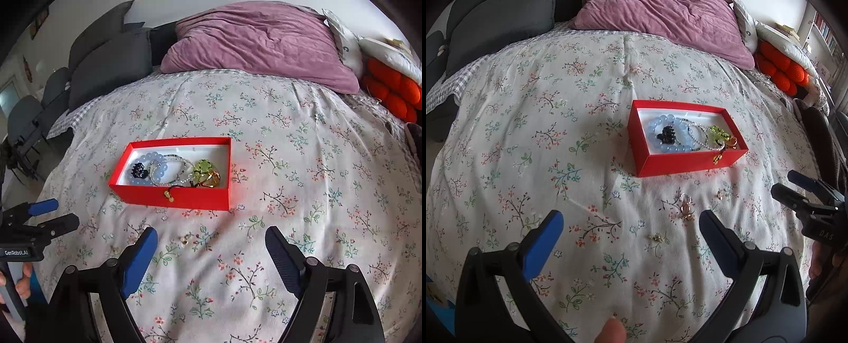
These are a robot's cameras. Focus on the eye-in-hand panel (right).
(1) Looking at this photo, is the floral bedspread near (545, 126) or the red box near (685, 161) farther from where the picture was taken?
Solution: The floral bedspread, I'd say.
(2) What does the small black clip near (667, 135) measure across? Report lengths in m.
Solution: About 0.024 metres across.
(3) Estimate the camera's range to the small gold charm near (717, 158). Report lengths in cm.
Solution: Approximately 19.5 centimetres.
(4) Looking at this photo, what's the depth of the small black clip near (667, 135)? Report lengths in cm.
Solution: Estimated at 19.6 centimetres.
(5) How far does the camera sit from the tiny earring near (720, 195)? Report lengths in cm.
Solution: 22.0 centimetres or so.
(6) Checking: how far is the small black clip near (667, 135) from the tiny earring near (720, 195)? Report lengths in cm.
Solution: approx 12.7 centimetres
